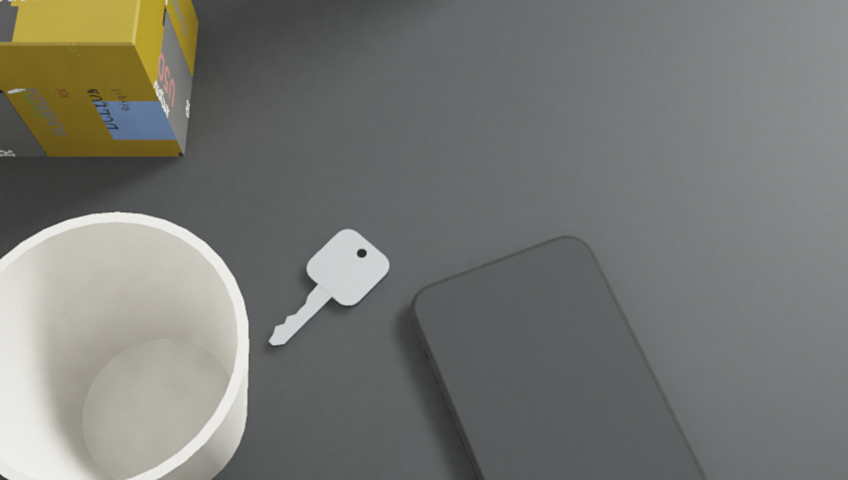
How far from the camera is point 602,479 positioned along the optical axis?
1.162ft

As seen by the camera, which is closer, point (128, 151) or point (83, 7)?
point (83, 7)

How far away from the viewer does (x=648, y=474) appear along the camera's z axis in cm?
35.5

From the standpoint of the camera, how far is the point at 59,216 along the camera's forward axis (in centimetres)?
40.4

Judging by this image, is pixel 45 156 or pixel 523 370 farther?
pixel 45 156

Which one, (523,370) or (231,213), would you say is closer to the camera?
(523,370)

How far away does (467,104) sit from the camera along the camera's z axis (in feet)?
1.387

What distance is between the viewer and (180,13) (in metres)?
0.407

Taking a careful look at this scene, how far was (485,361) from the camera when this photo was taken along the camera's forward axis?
37.1 cm

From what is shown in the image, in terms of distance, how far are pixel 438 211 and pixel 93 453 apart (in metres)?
0.152

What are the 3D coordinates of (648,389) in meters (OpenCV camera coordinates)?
(0.078, 0.052, 0.367)

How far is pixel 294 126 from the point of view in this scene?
419 mm

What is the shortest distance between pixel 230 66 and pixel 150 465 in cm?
16.4

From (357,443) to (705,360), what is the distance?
128 mm

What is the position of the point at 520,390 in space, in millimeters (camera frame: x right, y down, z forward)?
(34, 52, 367)

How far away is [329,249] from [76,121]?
104 mm

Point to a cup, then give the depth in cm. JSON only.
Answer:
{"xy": [119, 354], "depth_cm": 37.7}

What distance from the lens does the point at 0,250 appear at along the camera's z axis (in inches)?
15.67
